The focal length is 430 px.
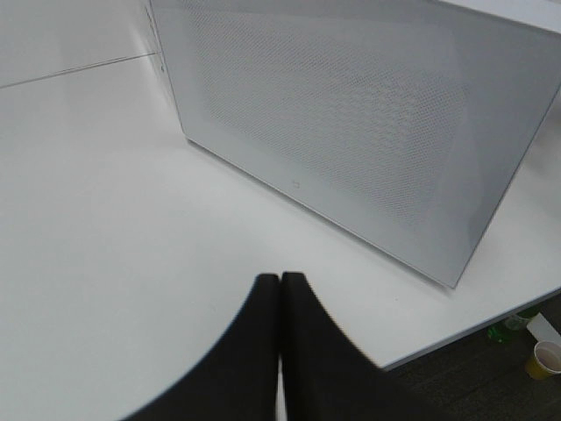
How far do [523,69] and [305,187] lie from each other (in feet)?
0.781

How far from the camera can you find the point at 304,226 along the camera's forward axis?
0.451m

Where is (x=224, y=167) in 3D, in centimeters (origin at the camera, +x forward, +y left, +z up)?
(51.4, 6.4, 2.8)

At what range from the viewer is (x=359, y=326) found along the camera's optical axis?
1.236 feet

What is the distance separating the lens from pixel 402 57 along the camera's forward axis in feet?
0.896

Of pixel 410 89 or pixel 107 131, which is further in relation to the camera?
pixel 107 131

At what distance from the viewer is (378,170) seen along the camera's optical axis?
35.0 cm

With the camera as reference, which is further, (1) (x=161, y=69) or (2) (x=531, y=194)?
(1) (x=161, y=69)

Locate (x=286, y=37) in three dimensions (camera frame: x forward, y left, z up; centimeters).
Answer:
(33.0, -0.6, 11.7)

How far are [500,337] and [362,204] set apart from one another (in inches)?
38.40

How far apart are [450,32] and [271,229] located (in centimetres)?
26.5

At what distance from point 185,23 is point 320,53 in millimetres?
157

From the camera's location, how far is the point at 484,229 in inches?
12.36

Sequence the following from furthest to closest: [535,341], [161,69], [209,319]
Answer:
[535,341], [161,69], [209,319]

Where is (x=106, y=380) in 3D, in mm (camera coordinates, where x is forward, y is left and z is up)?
(353, 139, -152)

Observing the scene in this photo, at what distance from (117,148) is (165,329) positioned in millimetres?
258

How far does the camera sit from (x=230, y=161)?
507mm

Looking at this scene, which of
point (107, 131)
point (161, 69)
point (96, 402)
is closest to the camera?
point (96, 402)

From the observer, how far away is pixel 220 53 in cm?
39.6

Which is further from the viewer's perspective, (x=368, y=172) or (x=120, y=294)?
(x=120, y=294)

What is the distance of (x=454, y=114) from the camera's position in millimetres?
272

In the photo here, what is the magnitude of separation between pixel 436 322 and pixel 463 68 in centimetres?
22.6

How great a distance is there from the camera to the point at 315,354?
77 mm
